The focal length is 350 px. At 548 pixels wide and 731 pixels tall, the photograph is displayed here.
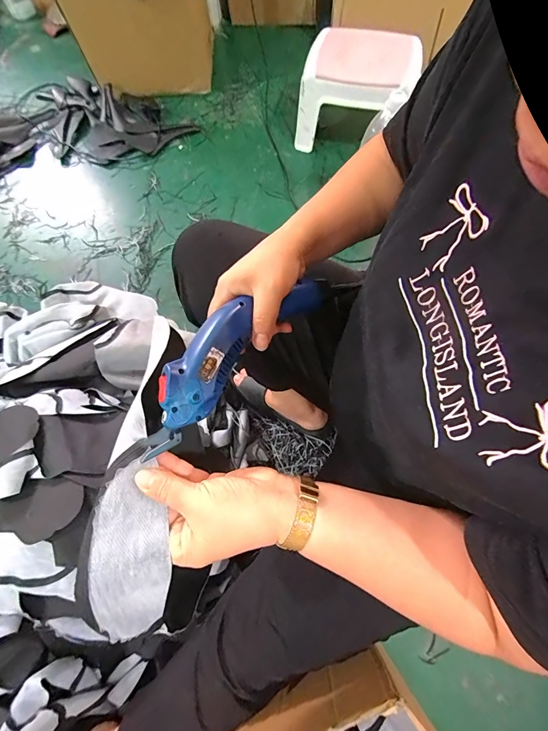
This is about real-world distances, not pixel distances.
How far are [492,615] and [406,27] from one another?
144.4 centimetres

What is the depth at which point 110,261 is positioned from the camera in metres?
0.96

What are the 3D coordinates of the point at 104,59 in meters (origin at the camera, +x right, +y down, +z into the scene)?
(-0.594, -1.075, 1.213)

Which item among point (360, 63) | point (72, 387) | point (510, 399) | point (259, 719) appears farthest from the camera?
point (360, 63)

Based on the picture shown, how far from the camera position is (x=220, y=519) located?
25.3cm

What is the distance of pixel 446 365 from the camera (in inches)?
9.15

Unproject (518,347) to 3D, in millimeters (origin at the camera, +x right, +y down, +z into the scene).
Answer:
(139, -10, 196)

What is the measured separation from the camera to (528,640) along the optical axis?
212 mm

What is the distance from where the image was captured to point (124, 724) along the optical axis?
512mm

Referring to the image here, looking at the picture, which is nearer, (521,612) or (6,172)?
(521,612)

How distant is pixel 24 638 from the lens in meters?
0.57

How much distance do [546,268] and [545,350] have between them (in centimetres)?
4.4

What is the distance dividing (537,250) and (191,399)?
25.3 cm

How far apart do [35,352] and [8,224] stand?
1.701ft

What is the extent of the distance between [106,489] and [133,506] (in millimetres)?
25

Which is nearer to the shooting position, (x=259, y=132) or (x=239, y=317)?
(x=239, y=317)

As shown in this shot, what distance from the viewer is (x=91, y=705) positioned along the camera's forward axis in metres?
0.56

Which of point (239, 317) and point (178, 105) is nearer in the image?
point (239, 317)

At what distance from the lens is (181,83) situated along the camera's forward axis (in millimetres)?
1581

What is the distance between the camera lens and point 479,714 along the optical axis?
1.982 feet

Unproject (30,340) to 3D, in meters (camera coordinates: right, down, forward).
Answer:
(-0.561, -0.057, 0.794)

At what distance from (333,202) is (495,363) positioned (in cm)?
22.9

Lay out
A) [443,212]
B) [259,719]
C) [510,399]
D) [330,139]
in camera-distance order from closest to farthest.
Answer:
[510,399] < [443,212] < [259,719] < [330,139]
